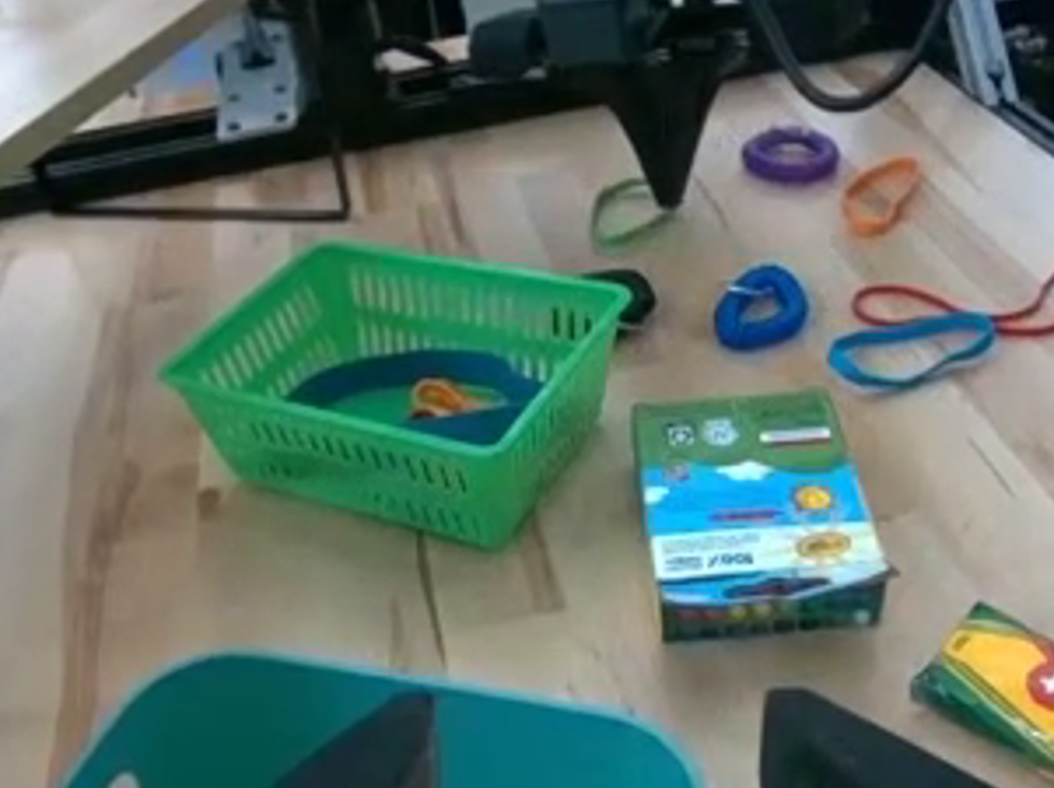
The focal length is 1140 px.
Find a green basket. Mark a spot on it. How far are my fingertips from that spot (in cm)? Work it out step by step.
Where the fingertips would meet: at (608, 731), depth: about 11.0 cm
Green basket: at (365, 299), depth: about 49.5 cm
Ahead = object depth - fingertip depth = 49.5 - 11.0 = 38.5 cm
Right of the fingertips: about -7.0 cm
Down from the fingertips: about -12.1 cm
Straight-line distance = sqrt(ahead^2 + right^2 + down^2) = sqrt(38.5^2 + (-7.0)^2 + (-12.1)^2) = 41.0 cm
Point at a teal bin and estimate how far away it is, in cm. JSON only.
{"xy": [569, 786], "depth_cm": 28.9}
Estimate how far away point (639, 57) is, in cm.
50.1
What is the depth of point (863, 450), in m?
0.430
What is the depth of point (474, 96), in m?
0.715
